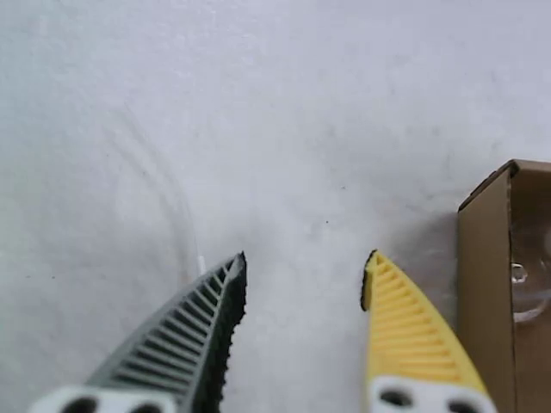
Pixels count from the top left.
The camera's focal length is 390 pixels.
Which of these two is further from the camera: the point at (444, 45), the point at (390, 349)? point at (444, 45)
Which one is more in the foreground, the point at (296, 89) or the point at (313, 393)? point at (313, 393)
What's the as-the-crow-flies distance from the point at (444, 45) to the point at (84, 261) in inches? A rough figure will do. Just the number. 10
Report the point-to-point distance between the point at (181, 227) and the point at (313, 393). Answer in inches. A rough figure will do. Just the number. 4
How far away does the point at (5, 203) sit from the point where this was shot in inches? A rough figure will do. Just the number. 8
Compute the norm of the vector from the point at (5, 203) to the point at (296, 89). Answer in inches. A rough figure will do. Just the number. 7
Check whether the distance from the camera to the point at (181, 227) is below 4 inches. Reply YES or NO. NO.
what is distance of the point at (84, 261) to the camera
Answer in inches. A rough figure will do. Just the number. 8
